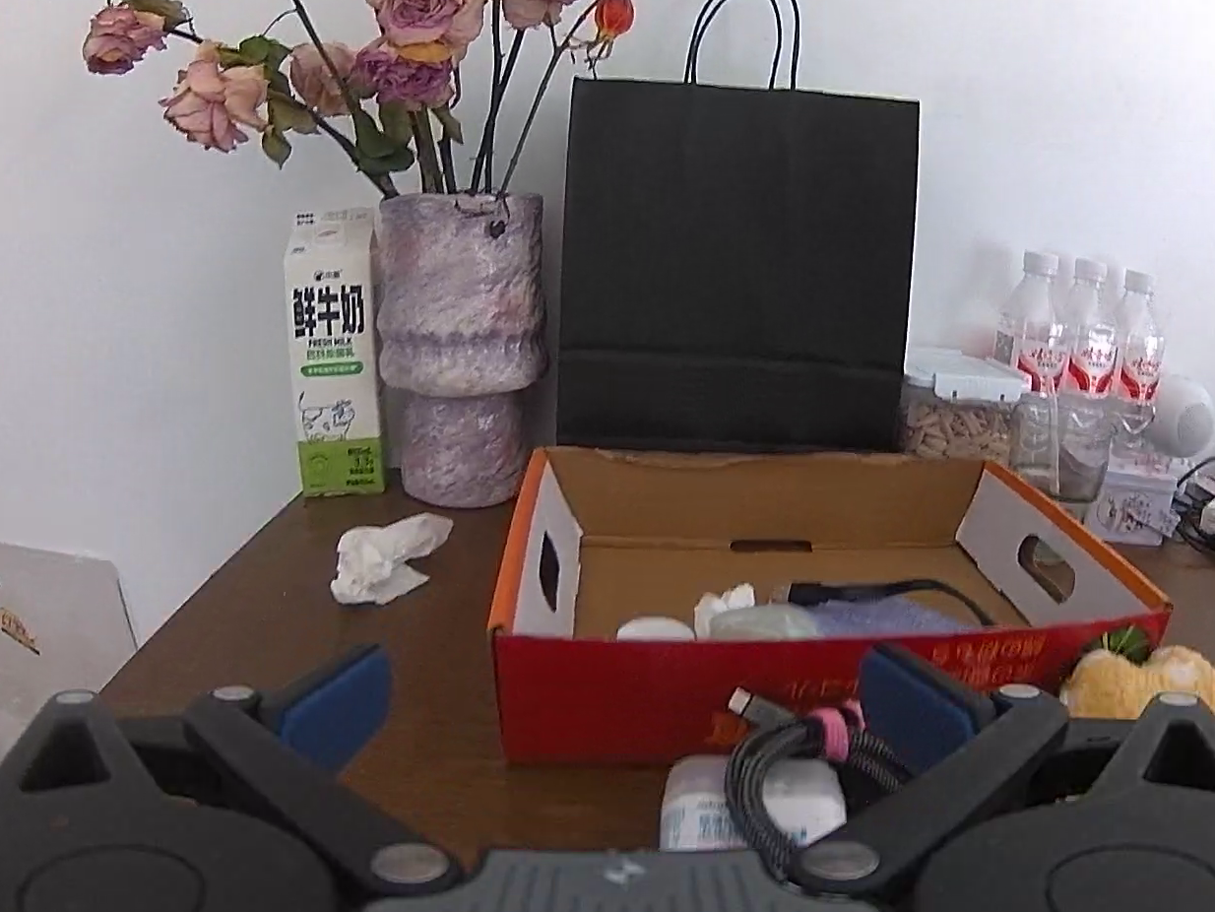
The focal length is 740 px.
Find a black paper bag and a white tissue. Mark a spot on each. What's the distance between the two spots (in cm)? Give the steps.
Black paper bag: pixel (735, 228), depth ≈ 49.8 cm
White tissue: pixel (374, 574), depth ≈ 43.3 cm
Gap across the image ≈ 33.1 cm
Depth gap = 49.8 - 43.3 = 6.5 cm
Total distance = √(gap across the image² + depth gap²) = √(33.1² + 6.5²) = 33.7 cm
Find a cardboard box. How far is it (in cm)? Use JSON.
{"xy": [614, 539], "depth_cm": 51.1}
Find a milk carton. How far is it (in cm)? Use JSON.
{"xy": [336, 410], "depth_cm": 56.3}
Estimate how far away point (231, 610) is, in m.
0.407
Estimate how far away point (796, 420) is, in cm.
53.6
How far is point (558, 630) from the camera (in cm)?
36.3
